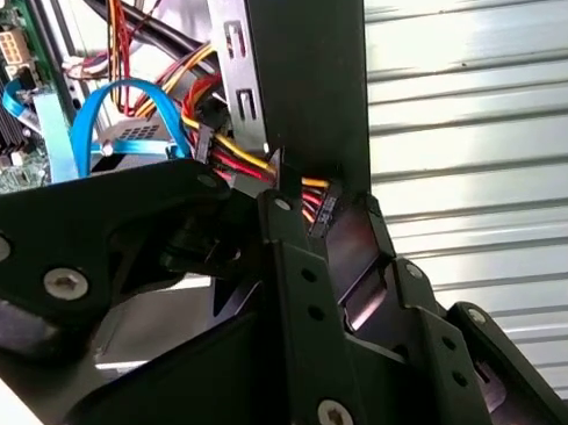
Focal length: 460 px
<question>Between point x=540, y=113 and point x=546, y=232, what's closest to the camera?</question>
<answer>point x=540, y=113</answer>
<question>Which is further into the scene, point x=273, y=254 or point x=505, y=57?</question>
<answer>point x=505, y=57</answer>
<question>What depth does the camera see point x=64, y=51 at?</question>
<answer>310 mm</answer>
